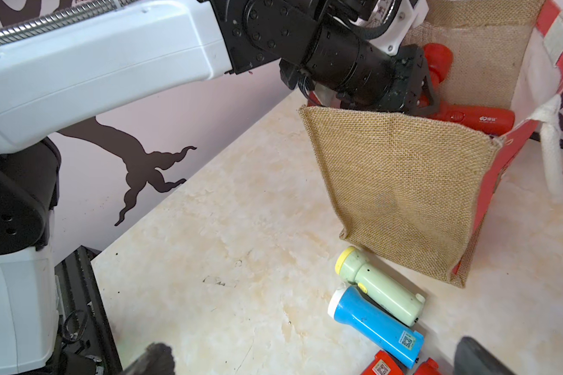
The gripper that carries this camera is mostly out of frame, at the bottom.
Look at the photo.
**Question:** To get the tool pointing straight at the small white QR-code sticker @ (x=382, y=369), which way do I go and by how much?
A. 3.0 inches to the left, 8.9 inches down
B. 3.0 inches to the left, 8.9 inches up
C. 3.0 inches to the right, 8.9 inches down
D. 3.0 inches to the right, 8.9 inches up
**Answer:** C

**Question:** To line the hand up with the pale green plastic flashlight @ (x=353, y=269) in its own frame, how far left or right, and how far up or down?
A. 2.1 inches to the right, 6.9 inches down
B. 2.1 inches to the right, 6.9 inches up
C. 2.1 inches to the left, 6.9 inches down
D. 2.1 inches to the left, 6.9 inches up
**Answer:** A

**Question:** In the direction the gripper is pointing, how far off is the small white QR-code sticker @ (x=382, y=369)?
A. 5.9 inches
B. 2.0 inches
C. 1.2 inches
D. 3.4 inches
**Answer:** A

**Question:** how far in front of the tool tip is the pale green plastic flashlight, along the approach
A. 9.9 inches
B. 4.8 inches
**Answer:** A

